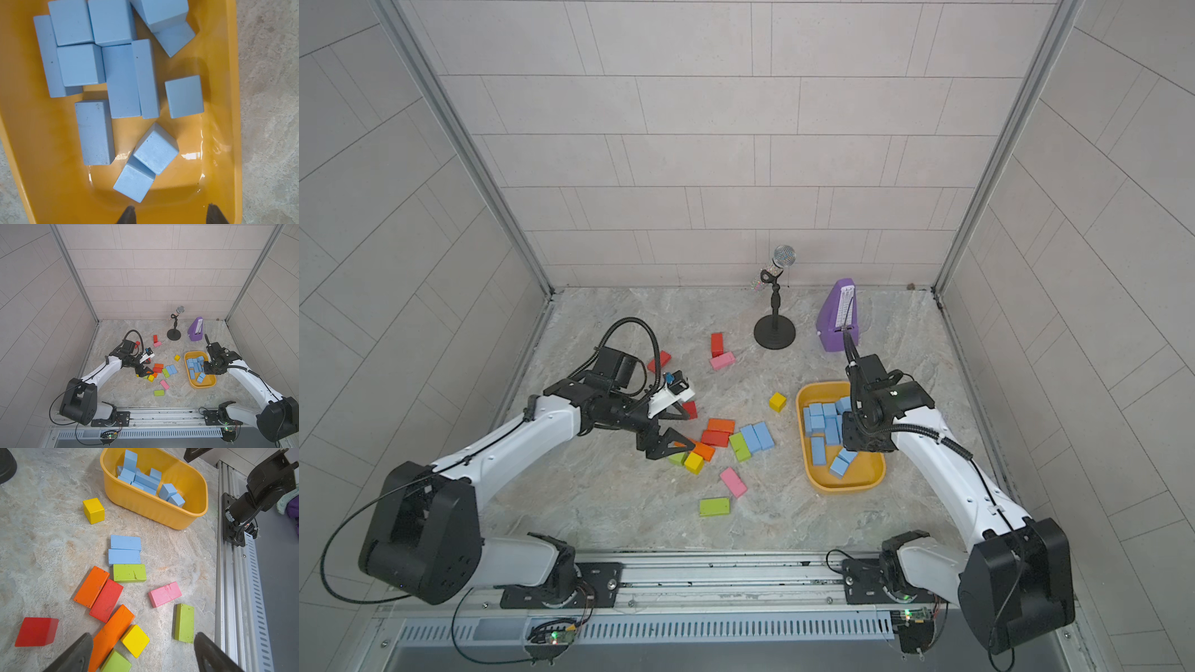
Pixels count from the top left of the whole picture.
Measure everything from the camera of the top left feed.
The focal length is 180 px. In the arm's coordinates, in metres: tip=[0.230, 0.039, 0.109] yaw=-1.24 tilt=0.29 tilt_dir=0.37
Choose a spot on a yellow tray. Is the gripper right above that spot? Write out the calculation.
Yellow tray: at (7, 26)
Spot straight below the gripper: (174, 154)
Error right in the image ≈ -0.122 m
Error up in the image ≈ 0.099 m
Image right, in the arm's axes = (cos(yaw), sin(yaw)) = (cos(-1.24), sin(-1.24)) = (0.325, -0.946)
Image up, in the arm's axes = (-sin(yaw), cos(yaw)) = (0.946, 0.325)
Move = error right × image right + error up × image up = -0.122 × (0.325, -0.946) + 0.099 × (0.946, 0.325) = (0.054, 0.148) m
Goal = tip + move = (0.230, 0.039) + (0.054, 0.148) = (0.284, 0.187) m
Length of the move = √(0.054² + 0.148²) = 0.158 m
Lined up (within 0.02 m)? 0.158 ≥ 0.02, so no
